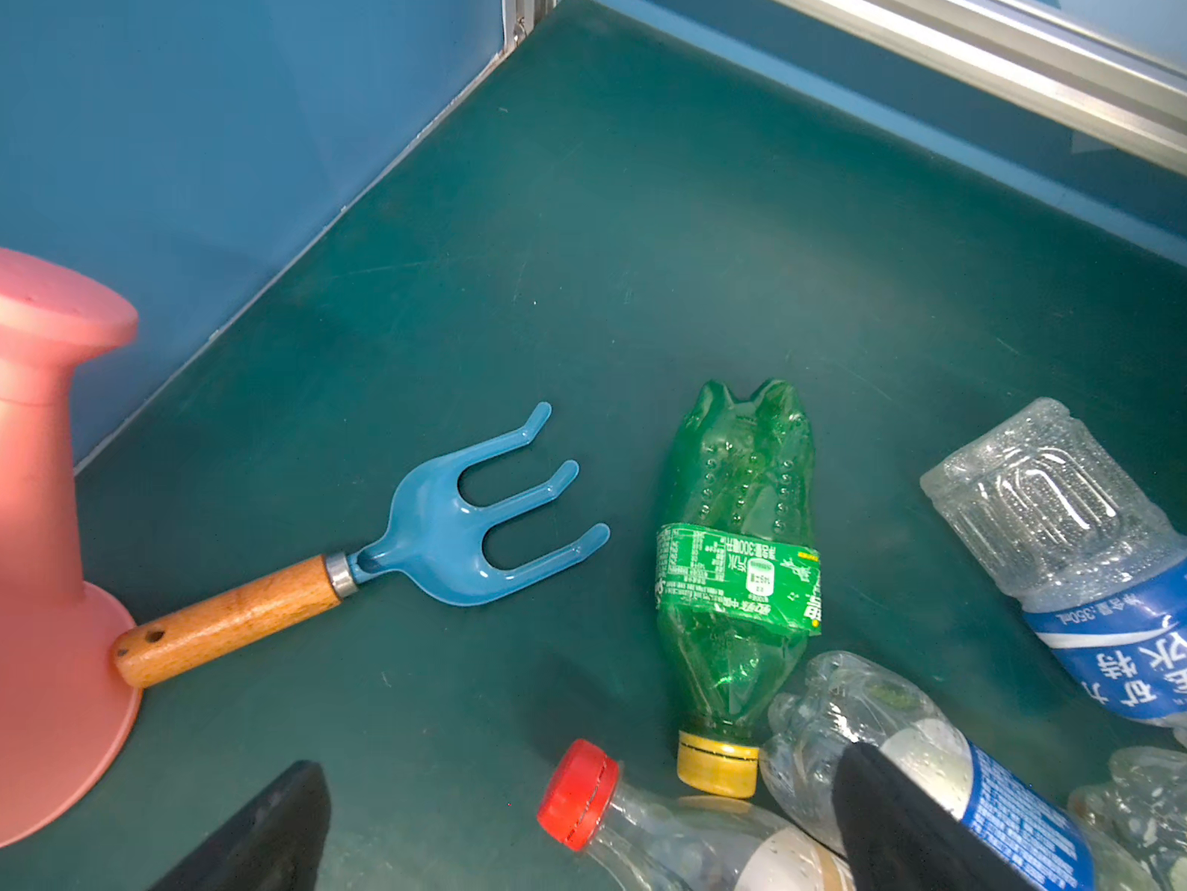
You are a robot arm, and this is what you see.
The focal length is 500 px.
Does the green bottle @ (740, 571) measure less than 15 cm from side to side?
yes
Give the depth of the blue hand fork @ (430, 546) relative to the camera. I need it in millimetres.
about 226 mm
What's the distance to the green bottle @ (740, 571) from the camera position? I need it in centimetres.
about 20.1 cm
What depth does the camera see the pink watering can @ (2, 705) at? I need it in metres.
about 0.152 m
